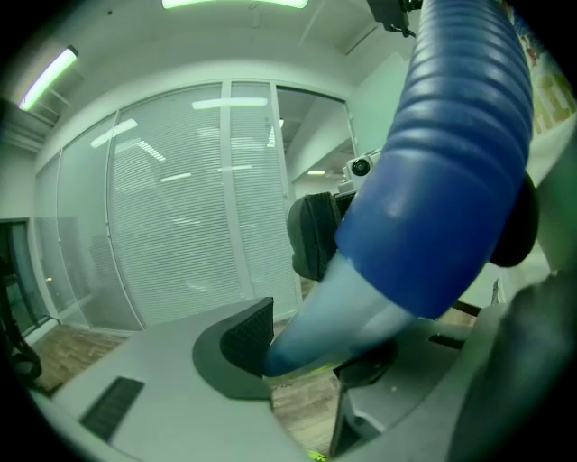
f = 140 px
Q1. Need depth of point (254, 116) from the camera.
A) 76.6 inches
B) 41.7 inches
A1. B

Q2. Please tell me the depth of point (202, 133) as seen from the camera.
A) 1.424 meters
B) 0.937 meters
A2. B

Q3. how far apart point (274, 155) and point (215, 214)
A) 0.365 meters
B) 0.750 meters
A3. B

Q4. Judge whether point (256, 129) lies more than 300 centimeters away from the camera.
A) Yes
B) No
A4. B

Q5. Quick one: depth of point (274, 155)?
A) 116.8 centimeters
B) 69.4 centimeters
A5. A

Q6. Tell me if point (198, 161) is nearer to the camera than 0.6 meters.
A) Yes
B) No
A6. B

